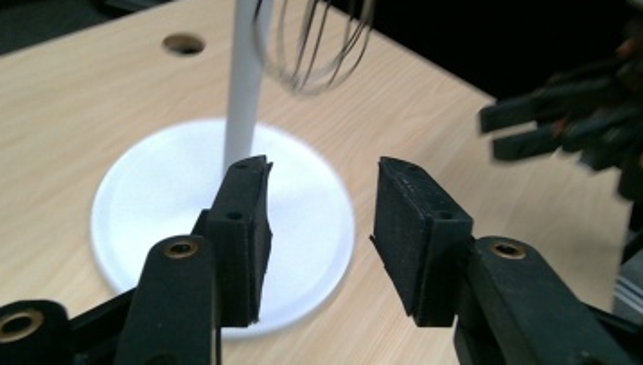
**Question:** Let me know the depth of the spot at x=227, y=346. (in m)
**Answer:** 0.257 metres

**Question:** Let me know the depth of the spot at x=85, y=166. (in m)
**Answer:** 0.319 metres

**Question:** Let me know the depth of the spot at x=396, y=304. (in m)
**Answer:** 0.309 metres

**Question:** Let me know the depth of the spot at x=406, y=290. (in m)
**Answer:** 0.089 metres

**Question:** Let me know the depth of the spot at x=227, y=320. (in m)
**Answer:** 0.081 metres

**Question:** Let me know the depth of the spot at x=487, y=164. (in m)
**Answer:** 0.453 metres

